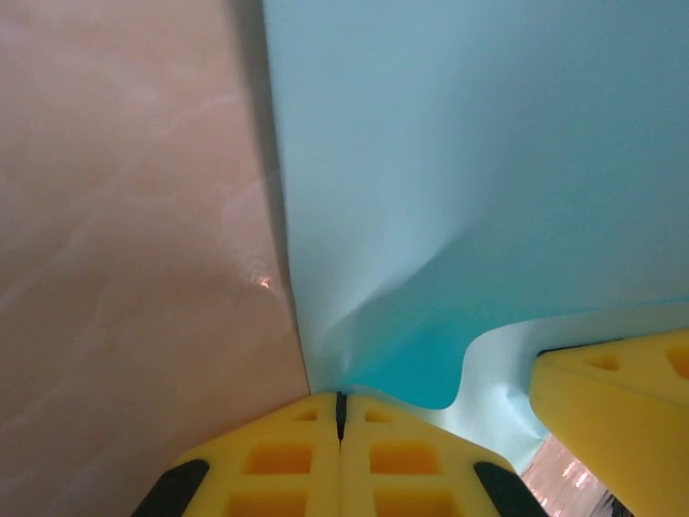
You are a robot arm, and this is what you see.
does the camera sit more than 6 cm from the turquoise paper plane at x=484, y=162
Yes.
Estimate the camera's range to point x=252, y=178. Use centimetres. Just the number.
6.7
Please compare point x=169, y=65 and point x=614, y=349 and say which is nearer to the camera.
point x=169, y=65
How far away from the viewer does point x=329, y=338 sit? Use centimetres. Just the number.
8.6
